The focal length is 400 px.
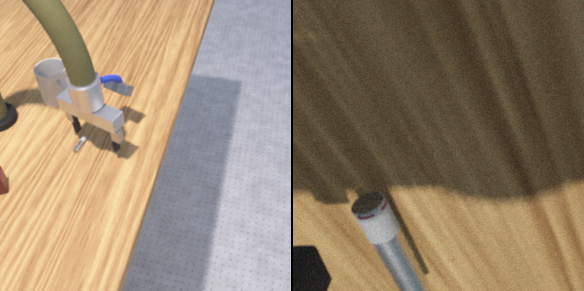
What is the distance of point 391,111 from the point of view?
0.367ft

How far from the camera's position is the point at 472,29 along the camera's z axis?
96 millimetres

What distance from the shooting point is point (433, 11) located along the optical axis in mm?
95

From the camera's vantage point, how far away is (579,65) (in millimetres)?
98

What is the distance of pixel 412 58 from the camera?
103mm
